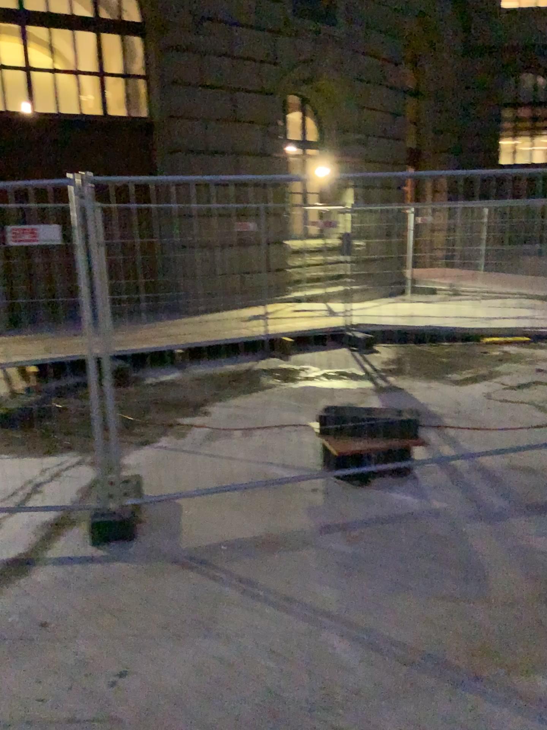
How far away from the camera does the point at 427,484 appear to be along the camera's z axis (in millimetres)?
3893

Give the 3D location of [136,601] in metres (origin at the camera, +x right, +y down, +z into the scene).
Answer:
(-0.62, 1.12, 2.77)

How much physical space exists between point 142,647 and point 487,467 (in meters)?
2.68

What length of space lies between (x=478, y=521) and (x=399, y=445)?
2.40 feet

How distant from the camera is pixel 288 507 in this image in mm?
3645

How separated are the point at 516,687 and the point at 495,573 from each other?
79 centimetres

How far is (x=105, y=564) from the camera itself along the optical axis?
3.10m

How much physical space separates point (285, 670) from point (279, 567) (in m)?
0.73

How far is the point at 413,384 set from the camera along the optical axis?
12.4ft

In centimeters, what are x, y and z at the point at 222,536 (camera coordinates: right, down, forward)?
(-28, 99, 334)

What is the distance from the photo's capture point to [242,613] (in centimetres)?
264

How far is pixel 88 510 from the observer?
3674 millimetres

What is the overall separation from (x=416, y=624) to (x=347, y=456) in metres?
1.53

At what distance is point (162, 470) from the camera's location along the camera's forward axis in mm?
4223

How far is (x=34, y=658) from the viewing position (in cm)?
240

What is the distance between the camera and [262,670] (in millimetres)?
2285

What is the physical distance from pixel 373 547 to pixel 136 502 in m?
1.52

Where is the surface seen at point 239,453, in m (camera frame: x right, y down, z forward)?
(-0.24, 0.71, 4.45)
